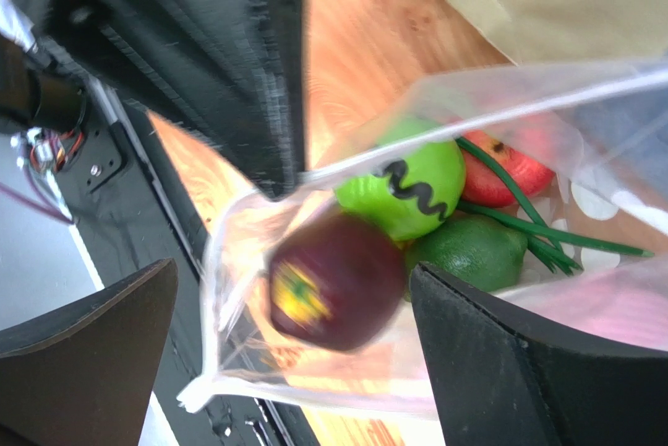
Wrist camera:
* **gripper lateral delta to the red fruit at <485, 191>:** right: 0.131 m
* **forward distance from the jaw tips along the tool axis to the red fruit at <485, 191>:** 0.105 m
